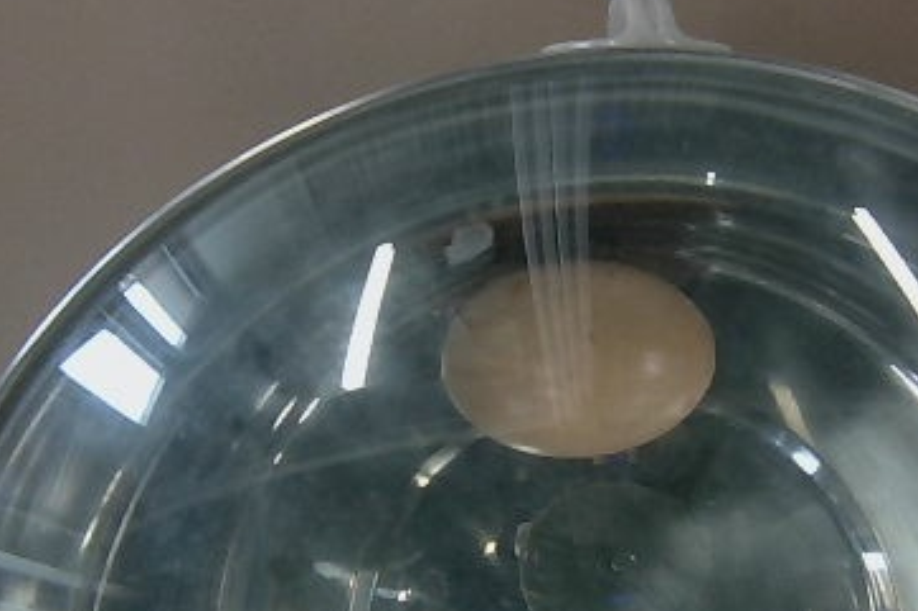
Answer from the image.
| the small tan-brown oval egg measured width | 2 in |
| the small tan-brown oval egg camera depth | 10 in |
